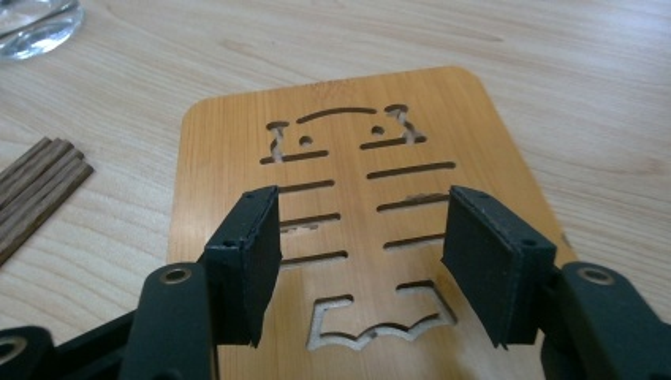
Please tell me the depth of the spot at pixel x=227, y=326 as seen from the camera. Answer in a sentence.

The spot at pixel x=227, y=326 lies at roughly 7.0 centimeters from the camera.

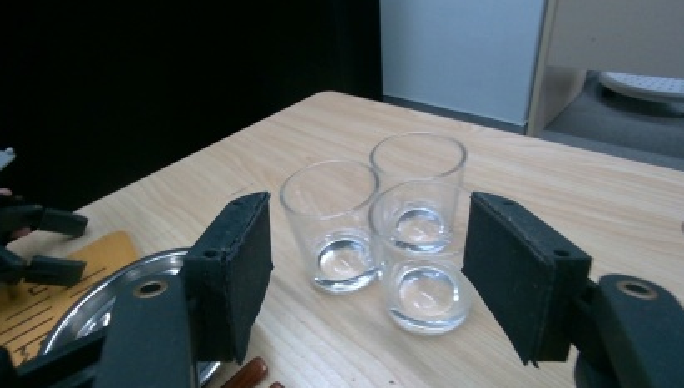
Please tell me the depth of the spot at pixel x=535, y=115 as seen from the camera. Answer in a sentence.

The spot at pixel x=535, y=115 lies at roughly 146.3 centimeters from the camera.

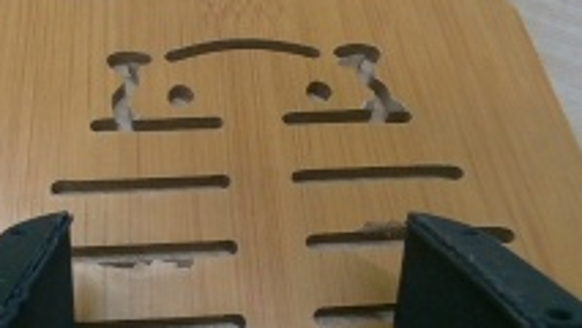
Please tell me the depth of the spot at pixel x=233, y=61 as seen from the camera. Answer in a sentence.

The spot at pixel x=233, y=61 lies at roughly 12.8 centimeters from the camera.

